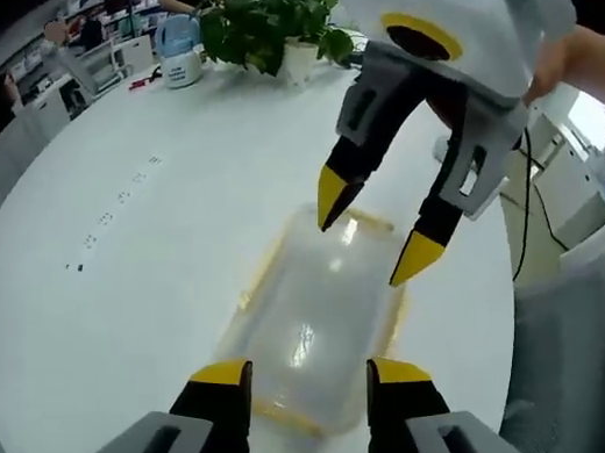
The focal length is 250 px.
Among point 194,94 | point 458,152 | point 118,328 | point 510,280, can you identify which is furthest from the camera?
point 194,94

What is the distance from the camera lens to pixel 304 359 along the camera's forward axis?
0.672 feet

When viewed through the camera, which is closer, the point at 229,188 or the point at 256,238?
the point at 256,238

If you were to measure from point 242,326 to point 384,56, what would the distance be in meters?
0.24

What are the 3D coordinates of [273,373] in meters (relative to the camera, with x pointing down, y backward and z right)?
(0.133, -0.195, -0.028)

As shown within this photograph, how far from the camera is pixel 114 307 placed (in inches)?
8.32

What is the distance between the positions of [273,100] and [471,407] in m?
0.61

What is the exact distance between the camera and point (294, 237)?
0.923 ft

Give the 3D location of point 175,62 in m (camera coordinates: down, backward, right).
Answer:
(-0.427, -0.463, -0.332)

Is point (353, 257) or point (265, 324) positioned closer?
point (265, 324)

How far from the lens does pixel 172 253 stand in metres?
0.26

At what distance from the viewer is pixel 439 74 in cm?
9.4

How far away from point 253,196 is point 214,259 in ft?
0.32

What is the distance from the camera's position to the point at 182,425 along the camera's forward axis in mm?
45

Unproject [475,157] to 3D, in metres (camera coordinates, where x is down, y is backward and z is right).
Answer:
(-0.036, -0.096, 0.083)

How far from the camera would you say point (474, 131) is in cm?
9.0

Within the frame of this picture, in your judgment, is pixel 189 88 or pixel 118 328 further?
pixel 189 88

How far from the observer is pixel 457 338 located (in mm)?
219

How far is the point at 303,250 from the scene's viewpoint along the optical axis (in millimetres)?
273

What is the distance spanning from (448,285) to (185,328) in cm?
30.3

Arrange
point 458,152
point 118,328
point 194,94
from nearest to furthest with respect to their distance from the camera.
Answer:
point 458,152
point 118,328
point 194,94

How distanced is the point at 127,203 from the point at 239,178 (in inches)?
6.94

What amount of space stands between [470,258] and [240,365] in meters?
0.32
